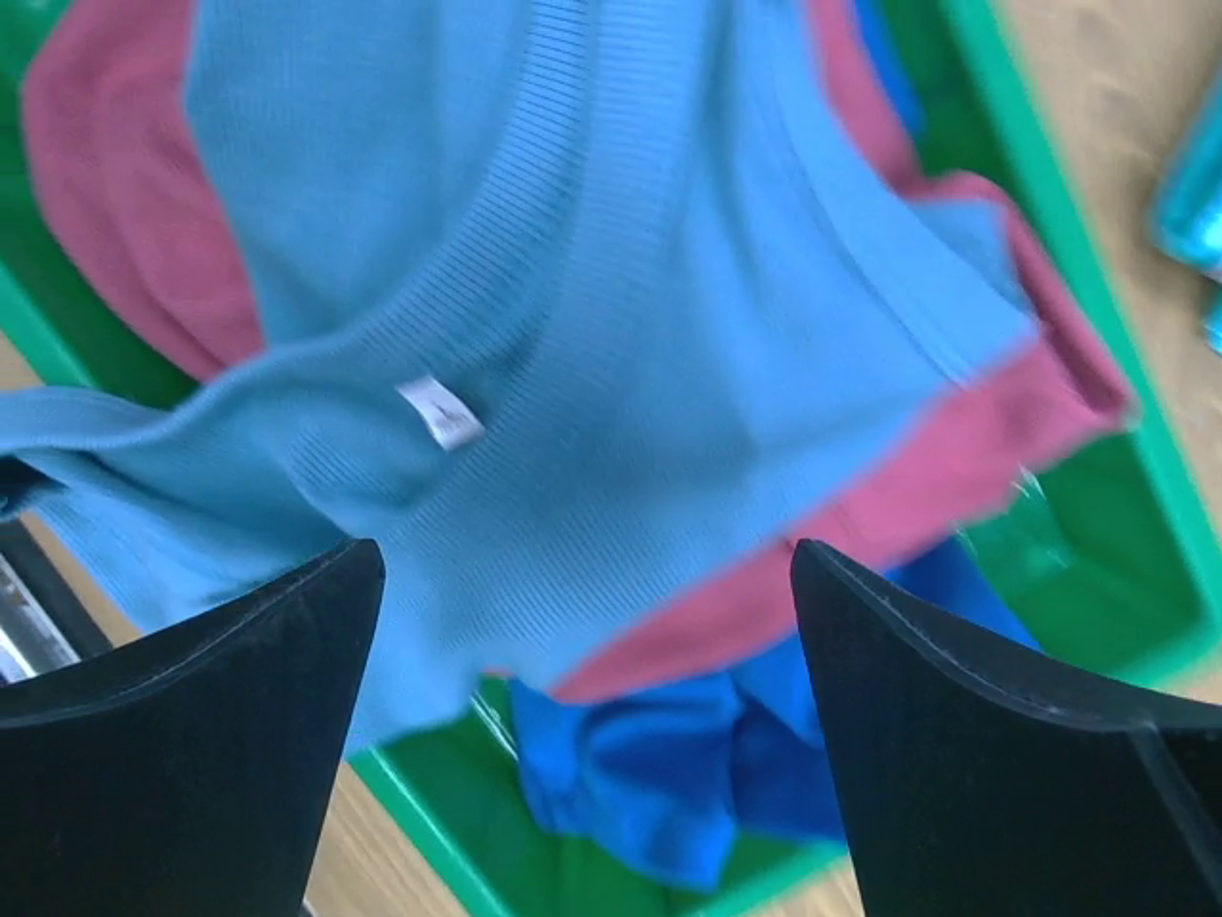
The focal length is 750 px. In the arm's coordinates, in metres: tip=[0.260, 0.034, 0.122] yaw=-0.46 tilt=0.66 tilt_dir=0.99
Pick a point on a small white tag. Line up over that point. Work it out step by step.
Small white tag: pixel (442, 409)
Spot straight below the gripper: (579, 529)
Offset right in the picture: about -0.029 m
Offset up in the picture: about 0.028 m
Picture right, in the arm's axes = (cos(yaw), sin(yaw)) = (cos(-0.46), sin(-0.46)) = (0.896, -0.444)
Picture up, in the arm's axes = (-sin(yaw), cos(yaw)) = (0.444, 0.896)
Move = offset right * picture right + offset up * picture up = -0.029 * (0.896, -0.444) + 0.028 * (0.444, 0.896) = (-0.014, 0.038) m
Goal = tip + move = (0.260, 0.034) + (-0.014, 0.038) = (0.246, 0.072) m
Distance to move = sqrt((-0.014)^2 + 0.038^2) = 0.040 m
Lined up to begin with (within 0.02 m)? 0.040 >= 0.02, so no
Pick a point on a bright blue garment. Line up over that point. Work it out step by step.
Bright blue garment: pixel (707, 767)
Spot straight below the gripper: (579, 529)
Offset right in the picture: about 0.042 m
Offset up in the picture: about -0.096 m
Picture right, in the arm's axes = (cos(yaw), sin(yaw)) = (cos(-0.46), sin(-0.46)) = (0.896, -0.444)
Picture up, in the arm's axes = (-sin(yaw), cos(yaw)) = (0.444, 0.896)
Move = offset right * picture right + offset up * picture up = 0.042 * (0.896, -0.444) + (-0.096) * (0.444, 0.896) = (-0.005, -0.105) m
Goal = tip + move = (0.260, 0.034) + (-0.005, -0.105) = (0.255, -0.071) m
Distance to move = sqrt((-0.005)^2 + (-0.105)^2) = 0.105 m
Lined up to begin with (within 0.02 m)? 0.105 >= 0.02, so no
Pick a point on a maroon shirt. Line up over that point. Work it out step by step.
Maroon shirt: pixel (134, 213)
Spot straight below the gripper: (579, 529)
Offset right in the picture: about -0.112 m
Offset up in the picture: about 0.073 m
Picture right, in the arm's axes = (cos(yaw), sin(yaw)) = (cos(-0.46), sin(-0.46)) = (0.896, -0.444)
Picture up, in the arm's axes = (-sin(yaw), cos(yaw)) = (0.444, 0.896)
Move = offset right * picture right + offset up * picture up = -0.112 * (0.896, -0.444) + 0.073 * (0.444, 0.896) = (-0.068, 0.115) m
Goal = tip + move = (0.260, 0.034) + (-0.068, 0.115) = (0.192, 0.149) m
Distance to move = sqrt((-0.068)^2 + 0.115^2) = 0.134 m
Lined up to begin with (within 0.02 m)? 0.134 >= 0.02, so no
